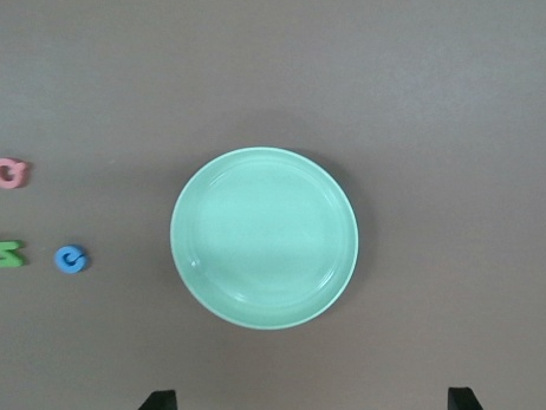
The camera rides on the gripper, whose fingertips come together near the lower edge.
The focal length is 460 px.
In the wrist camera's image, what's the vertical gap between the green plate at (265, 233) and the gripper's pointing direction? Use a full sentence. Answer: Looking through the wrist camera, the vertical separation between the gripper's forward line and the green plate is 0.7 inches up.
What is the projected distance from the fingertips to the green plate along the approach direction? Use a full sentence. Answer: Measured along the approach axis, the fingertips are short of the green plate by 13.5 inches.
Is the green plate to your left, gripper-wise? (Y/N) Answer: Y
